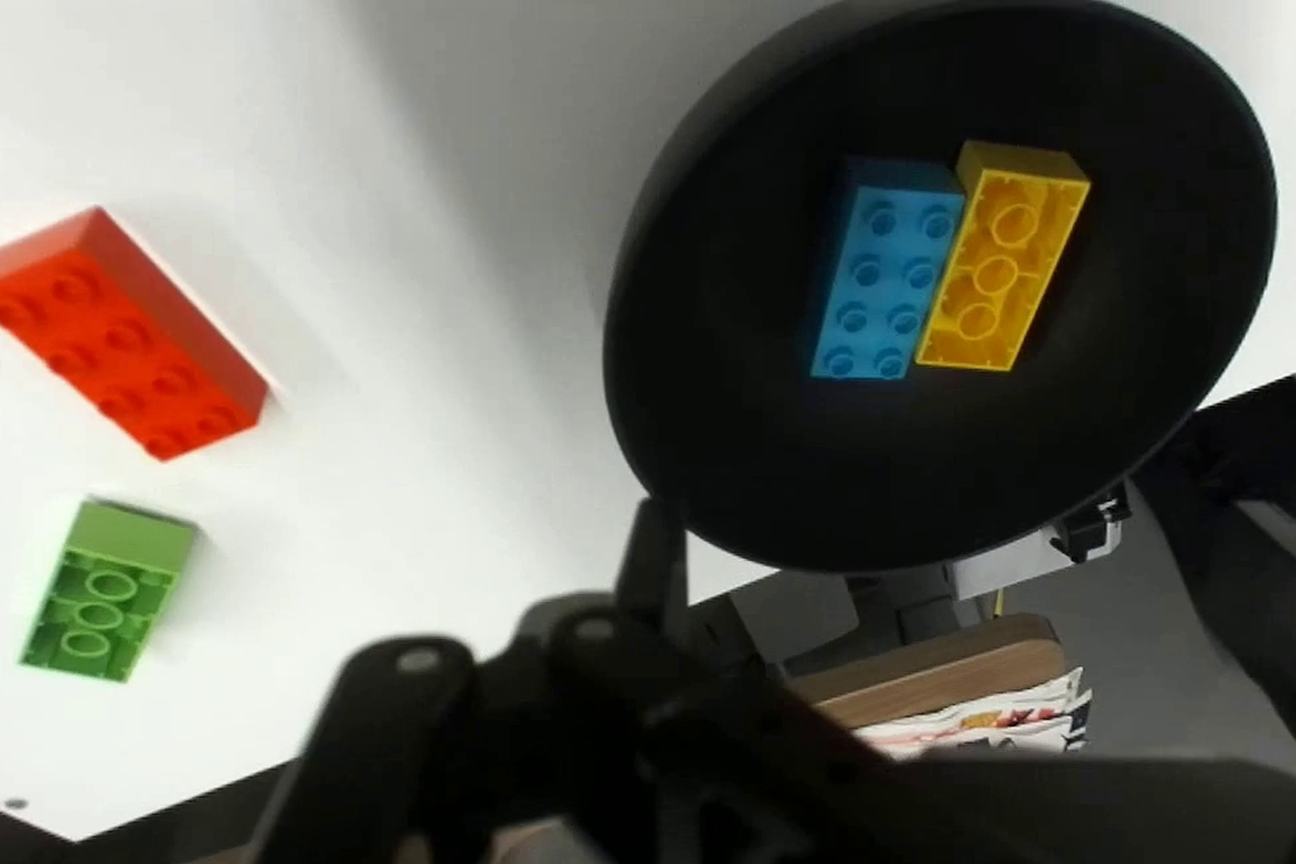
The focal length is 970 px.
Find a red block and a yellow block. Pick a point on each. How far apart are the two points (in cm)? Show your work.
Red block: pixel (130, 345), depth ≈ 25.1 cm
Yellow block: pixel (1001, 258), depth ≈ 26.7 cm
Gap in the image plane ≈ 23.0 cm
Depth gap = 26.7 - 25.1 = 1.6 cm
Straight-line distance = sqrt(gap in the image plane^2 + depth gap^2) = sqrt(23.0^2 + 1.6^2) = 23.1 cm
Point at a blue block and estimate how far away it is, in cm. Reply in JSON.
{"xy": [882, 279], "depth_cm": 26.9}
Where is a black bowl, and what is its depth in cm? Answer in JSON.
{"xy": [763, 437], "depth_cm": 30.0}
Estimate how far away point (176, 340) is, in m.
0.255
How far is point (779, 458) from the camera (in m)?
0.300
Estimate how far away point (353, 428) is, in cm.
30.2
